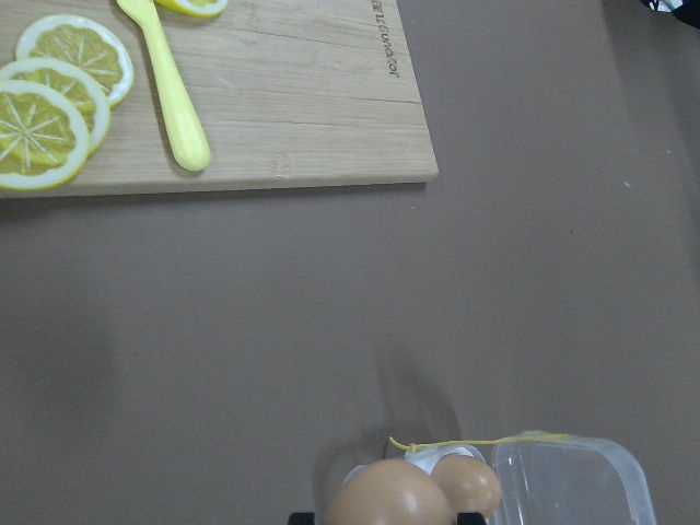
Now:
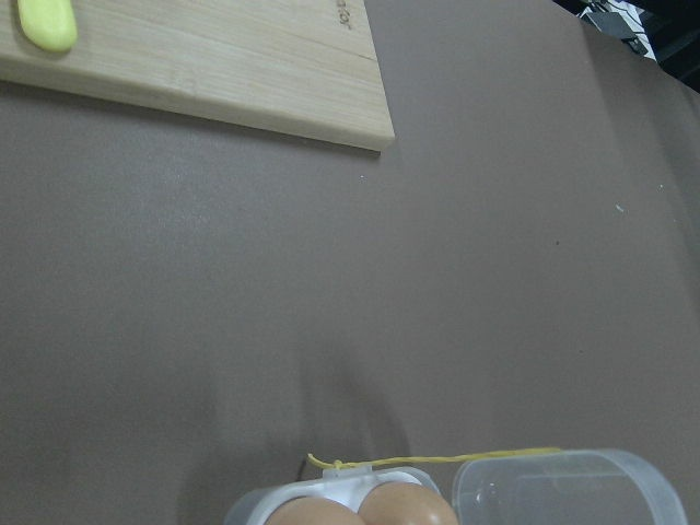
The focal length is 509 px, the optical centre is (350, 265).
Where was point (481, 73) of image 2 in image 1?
[507, 78]
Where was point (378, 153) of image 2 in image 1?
[425, 183]
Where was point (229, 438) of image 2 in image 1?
[339, 430]
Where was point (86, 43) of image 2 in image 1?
[215, 155]
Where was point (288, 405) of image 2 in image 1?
[374, 402]
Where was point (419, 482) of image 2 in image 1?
[471, 454]
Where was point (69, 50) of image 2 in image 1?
[206, 166]
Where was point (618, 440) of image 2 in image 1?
[614, 392]
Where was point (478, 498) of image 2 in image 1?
[510, 460]
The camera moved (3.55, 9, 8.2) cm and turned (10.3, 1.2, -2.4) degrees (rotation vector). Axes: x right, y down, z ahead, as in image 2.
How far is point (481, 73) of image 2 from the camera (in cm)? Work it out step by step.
In image 1: (507, 78)
Lens distortion: small
Without the rotation = (507, 78) rotated by (-10.3, -1.2, 2.4) degrees = (494, 183)
Disparity in y = 183 - 73 = 110 px
Pixels from centre = 183 - 265 = -82 px
Depth = (focal length * move down - pixels from centre * move ahead) / disparity = (509 * 9 - (-82) * 8.2) / 110 = (4581 - (-672.4)) / 110 = 5253.4 / 110 = 47.8 cm
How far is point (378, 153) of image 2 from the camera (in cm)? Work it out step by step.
In image 1: (425, 183)
Lens distortion: small
Without the rotation = (425, 183) rotated by (-10.3, -1.2, 2.4) degrees = (415, 278)
Disparity in y = 278 - 153 = 125 px
Pixels from centre = 278 - 265 = 13 px
Depth = (focal length * move down - pixels from centre * move ahead) / disparity = (509 * 9 - 13 * 8.2) / 125 = (4581 - 106.6) / 125 = 4474.4 / 125 = 35.8 cm
